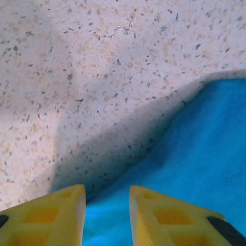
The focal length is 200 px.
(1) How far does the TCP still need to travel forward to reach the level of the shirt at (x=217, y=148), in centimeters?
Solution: 5.9 cm
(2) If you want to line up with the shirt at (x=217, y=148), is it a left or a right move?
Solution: right
